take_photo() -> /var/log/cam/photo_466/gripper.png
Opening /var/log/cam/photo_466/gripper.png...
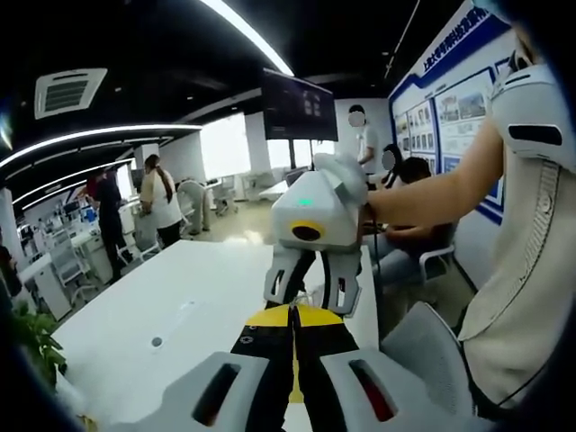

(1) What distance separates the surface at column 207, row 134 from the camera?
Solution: It's roughly 197.1 in from the lens.
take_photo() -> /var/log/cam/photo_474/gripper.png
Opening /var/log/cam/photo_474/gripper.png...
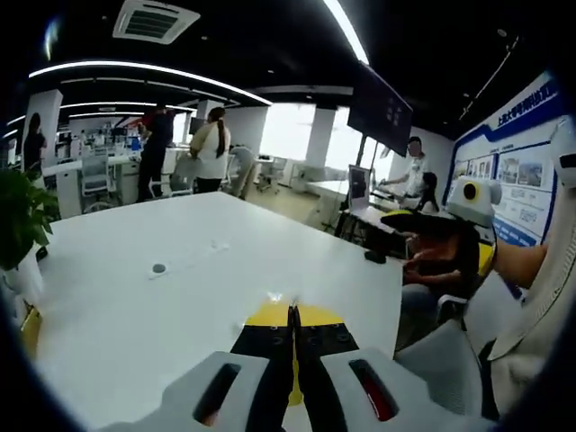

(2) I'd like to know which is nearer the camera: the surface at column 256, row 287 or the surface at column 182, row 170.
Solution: It looks like the surface at column 256, row 287 is nearer.
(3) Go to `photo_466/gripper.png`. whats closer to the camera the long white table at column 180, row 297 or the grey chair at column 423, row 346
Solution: The grey chair.
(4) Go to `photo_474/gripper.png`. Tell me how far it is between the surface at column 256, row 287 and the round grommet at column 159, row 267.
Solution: Somewhere around 11.0 in.
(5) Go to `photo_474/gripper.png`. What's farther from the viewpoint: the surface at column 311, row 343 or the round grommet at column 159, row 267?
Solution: My answer is the round grommet at column 159, row 267.
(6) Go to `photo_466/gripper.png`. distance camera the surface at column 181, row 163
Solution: I'd estimate 214.0 in.
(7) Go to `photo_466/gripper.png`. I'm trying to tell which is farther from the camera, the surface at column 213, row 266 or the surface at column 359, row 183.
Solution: The surface at column 213, row 266, it's more distant.
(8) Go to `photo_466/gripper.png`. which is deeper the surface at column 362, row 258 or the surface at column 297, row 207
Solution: The surface at column 362, row 258, I'd say.
